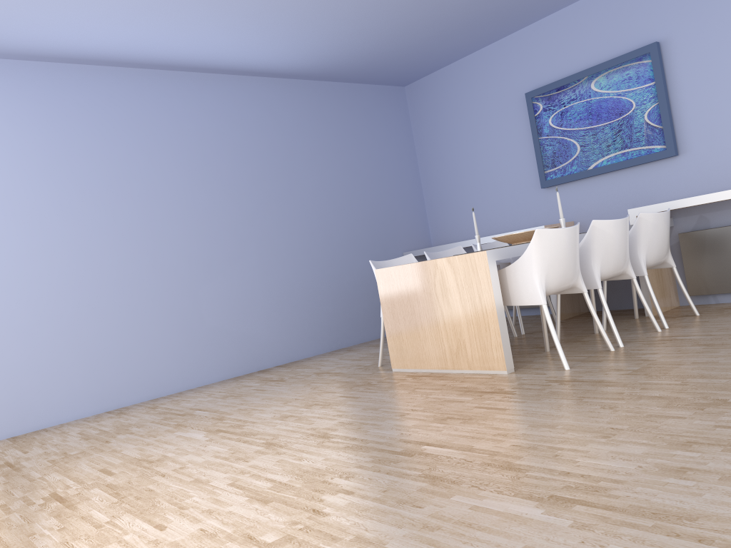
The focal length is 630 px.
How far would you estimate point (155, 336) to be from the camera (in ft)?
16.8

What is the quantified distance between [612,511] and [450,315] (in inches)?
90.1

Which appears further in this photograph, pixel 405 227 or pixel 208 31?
pixel 405 227

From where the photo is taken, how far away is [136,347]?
16.4ft

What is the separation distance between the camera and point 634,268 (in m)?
4.35

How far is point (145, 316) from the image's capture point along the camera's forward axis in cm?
507

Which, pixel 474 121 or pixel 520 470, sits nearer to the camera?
pixel 520 470

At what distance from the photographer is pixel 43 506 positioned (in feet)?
8.51

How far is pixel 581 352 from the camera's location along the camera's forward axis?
3.88 meters

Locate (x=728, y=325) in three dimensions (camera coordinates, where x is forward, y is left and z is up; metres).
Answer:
(3.95, -2.27, -0.32)

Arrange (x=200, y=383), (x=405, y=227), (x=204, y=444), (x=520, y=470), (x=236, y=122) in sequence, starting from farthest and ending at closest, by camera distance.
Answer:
(x=405, y=227) → (x=236, y=122) → (x=200, y=383) → (x=204, y=444) → (x=520, y=470)

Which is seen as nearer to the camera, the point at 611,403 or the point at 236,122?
the point at 611,403

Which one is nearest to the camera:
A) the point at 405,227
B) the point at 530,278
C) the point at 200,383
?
the point at 530,278

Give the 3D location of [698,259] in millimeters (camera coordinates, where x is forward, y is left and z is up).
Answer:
(4912, -2584, 114)

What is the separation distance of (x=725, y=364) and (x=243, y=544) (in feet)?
7.79

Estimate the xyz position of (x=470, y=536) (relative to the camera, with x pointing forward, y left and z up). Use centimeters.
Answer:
(164, -27, -68)

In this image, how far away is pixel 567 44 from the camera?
18.3ft

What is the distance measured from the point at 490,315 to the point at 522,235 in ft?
3.39

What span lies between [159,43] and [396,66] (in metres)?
2.47

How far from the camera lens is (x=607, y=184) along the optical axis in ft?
18.0

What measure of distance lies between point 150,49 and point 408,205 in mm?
3168

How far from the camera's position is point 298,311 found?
19.6 feet

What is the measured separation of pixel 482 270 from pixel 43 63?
3.67m
